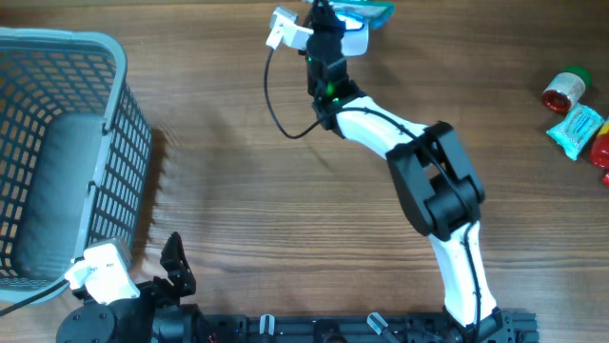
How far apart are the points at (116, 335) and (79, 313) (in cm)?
4.7
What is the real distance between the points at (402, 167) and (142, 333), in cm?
37.1
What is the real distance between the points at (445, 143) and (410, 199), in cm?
8.4
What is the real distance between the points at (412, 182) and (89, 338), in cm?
39.4
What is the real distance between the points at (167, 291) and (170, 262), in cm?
3.6
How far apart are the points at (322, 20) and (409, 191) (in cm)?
37.6
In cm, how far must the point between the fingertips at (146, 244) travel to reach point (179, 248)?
5.6
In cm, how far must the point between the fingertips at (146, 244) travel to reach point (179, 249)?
5.6
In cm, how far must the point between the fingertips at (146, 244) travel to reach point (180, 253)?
6.0
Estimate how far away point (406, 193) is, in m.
0.555
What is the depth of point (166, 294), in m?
0.548
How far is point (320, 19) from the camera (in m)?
0.761
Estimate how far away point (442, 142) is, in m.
0.552
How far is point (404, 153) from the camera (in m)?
0.545
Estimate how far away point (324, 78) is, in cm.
71.1
